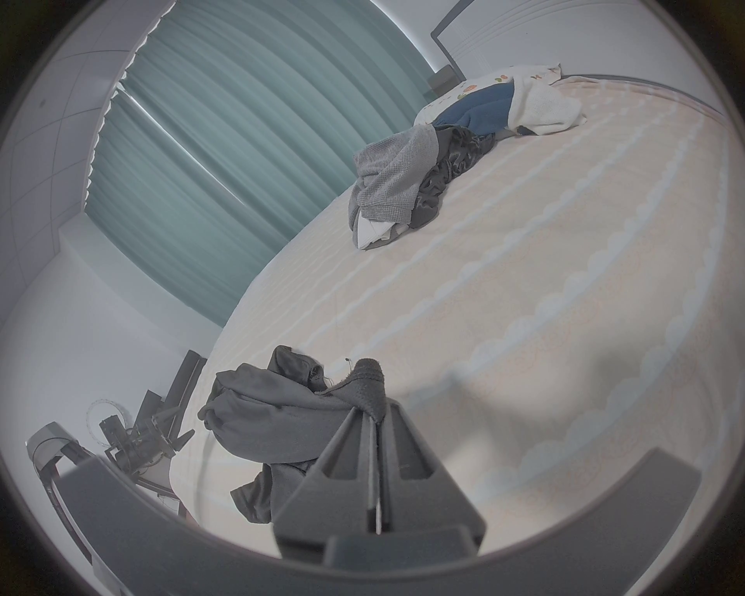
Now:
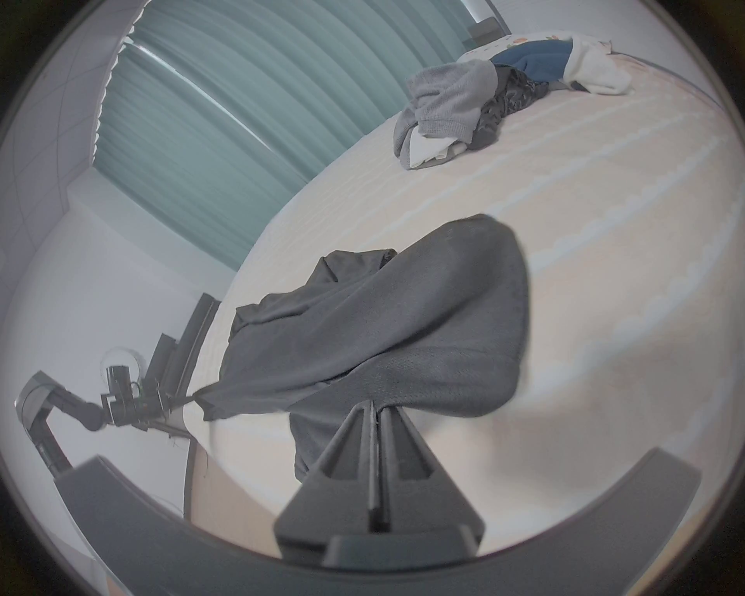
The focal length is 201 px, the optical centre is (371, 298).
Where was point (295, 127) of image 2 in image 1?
[273, 189]
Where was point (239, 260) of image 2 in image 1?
[223, 319]
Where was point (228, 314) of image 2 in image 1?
[210, 378]
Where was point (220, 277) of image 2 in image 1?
[206, 333]
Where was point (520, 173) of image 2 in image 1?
[452, 260]
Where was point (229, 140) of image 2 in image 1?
[211, 201]
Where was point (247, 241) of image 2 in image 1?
[232, 298]
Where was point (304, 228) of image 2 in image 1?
[275, 300]
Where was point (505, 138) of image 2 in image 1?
[444, 212]
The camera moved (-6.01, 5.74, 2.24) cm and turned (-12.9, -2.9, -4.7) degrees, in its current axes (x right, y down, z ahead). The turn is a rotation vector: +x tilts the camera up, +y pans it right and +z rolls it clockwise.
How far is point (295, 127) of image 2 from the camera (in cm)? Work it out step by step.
Match in image 1: (273, 189)
Lens distortion: too large to triangulate
Estimated depth ≈ 111.2 cm
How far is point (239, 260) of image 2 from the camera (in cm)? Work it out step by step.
Match in image 1: (223, 319)
Lens distortion: too large to triangulate
Estimated depth ≈ 219.8 cm
